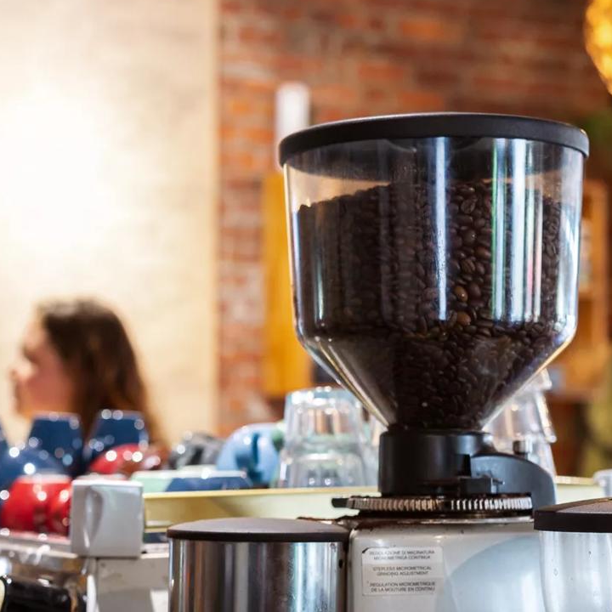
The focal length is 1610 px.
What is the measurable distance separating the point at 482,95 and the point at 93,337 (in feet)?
7.61

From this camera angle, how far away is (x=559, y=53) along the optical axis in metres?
5.95

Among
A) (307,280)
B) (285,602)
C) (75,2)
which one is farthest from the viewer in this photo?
(75,2)

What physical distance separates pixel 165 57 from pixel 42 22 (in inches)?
16.4

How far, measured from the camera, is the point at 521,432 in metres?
1.59

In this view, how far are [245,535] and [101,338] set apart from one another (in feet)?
9.54

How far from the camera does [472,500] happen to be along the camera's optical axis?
3.93 feet

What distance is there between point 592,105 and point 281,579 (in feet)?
16.8

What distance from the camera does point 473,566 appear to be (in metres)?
1.16

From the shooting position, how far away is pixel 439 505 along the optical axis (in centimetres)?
119

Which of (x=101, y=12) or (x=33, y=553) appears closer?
(x=33, y=553)

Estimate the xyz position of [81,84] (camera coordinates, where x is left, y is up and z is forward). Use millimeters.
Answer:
(712, 701, 5102)

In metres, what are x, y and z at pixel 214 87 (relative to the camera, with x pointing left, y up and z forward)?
(0.30, 0.72, 5.31)

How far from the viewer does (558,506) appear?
113 cm

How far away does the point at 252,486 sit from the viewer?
163 cm

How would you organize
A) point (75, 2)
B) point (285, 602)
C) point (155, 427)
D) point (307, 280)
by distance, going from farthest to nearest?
point (75, 2), point (155, 427), point (307, 280), point (285, 602)

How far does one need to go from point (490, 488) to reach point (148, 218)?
13.2 ft

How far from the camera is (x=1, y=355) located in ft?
16.2

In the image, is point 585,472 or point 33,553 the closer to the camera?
point 33,553

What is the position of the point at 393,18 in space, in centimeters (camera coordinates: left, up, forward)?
(-30, 100, 566)

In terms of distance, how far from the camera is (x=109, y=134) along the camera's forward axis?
514cm

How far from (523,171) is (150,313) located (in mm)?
3982

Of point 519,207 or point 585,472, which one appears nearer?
point 519,207
